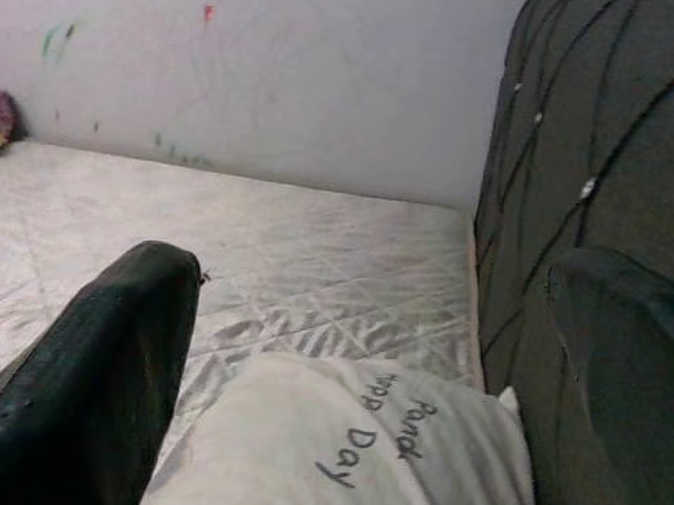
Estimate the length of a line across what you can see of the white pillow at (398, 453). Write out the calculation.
Real size ≈ 28.0 cm
Edge pixels: (173, 453), (527, 453)
Size in the image = 527 − 173 = 354 px
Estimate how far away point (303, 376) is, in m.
0.48
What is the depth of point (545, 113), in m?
0.64
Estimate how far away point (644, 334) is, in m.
0.07
